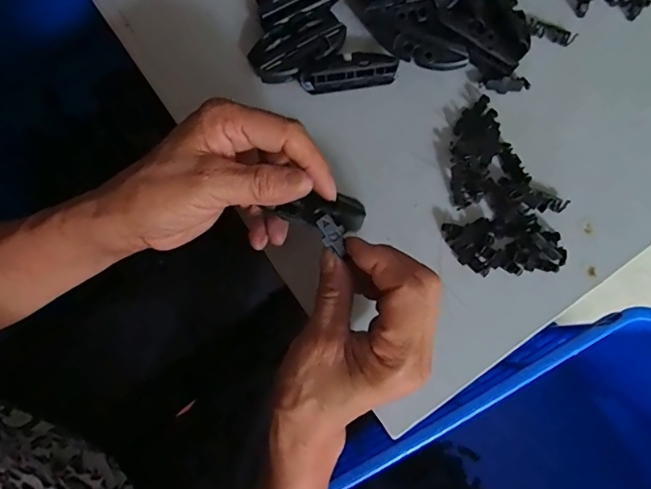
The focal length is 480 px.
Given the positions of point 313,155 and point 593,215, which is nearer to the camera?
point 313,155

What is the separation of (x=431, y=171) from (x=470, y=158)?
0.029 metres

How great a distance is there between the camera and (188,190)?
0.802 feet

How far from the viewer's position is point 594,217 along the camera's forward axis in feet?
1.104

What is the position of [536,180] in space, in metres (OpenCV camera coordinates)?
(0.149, -0.046, 0.337)

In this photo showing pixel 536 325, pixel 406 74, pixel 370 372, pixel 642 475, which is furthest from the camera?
pixel 642 475

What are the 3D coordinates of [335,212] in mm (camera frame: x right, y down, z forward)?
(6, -19, 275)

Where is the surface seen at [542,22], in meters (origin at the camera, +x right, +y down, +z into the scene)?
(0.164, -0.168, 0.359)

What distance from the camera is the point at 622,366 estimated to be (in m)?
0.705

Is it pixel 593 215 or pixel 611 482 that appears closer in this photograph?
pixel 593 215

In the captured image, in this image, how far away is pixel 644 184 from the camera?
342mm

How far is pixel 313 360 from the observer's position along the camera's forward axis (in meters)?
0.247

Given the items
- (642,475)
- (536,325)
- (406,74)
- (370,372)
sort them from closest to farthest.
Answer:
(370,372)
(536,325)
(406,74)
(642,475)

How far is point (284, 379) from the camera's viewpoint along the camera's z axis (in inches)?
10.14

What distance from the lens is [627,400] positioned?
28.13 inches

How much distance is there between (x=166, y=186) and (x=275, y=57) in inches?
6.07

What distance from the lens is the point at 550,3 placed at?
36.3cm

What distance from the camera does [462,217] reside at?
1.102 feet

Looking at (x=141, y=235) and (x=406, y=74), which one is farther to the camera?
(x=406, y=74)

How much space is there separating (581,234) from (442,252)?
0.319ft

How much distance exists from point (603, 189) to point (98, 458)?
44.5cm

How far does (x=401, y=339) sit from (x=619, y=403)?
0.664 meters

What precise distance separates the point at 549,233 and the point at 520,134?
0.074 metres
